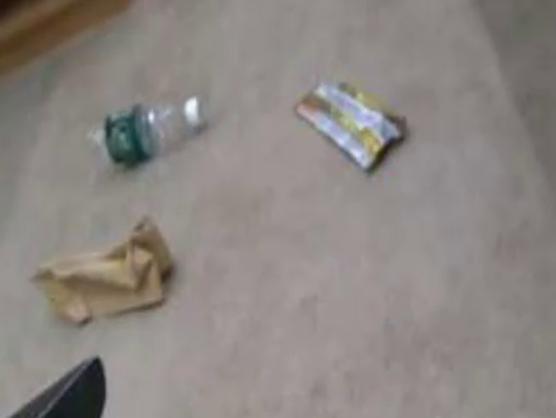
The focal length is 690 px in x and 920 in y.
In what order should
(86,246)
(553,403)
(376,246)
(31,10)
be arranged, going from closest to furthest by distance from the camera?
(553,403)
(376,246)
(86,246)
(31,10)

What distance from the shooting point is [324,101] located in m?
0.935

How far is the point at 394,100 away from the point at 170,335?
1.170ft

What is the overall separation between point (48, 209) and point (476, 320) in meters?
0.737

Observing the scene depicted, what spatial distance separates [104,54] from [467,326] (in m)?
1.009

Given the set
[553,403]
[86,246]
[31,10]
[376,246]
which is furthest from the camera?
[31,10]

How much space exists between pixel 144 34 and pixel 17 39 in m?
0.368

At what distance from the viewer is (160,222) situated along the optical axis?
37.09 inches

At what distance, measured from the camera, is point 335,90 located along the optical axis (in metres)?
0.941

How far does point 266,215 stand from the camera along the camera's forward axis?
846mm

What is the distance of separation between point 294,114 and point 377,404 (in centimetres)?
43.5

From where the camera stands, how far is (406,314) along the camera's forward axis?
649 millimetres

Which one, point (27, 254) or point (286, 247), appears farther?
point (27, 254)

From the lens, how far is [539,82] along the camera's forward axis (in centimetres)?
77.5

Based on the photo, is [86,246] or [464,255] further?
[86,246]

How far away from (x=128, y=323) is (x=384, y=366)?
0.347 metres

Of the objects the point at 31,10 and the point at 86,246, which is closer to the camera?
the point at 86,246

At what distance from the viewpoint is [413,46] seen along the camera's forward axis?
94.1 centimetres

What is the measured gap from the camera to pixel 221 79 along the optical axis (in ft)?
3.711

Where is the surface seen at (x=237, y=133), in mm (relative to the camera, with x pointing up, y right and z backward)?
(81, -56, -996)

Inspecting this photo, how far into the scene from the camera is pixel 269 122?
978mm

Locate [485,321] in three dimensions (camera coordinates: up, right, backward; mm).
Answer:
(-76, 186, -604)

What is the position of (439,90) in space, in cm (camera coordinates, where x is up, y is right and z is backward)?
(11.1, 20.2, -85.0)
